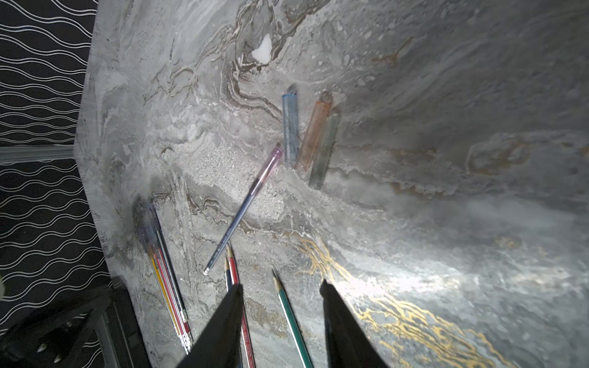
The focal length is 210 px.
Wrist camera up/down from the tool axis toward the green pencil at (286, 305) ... Down
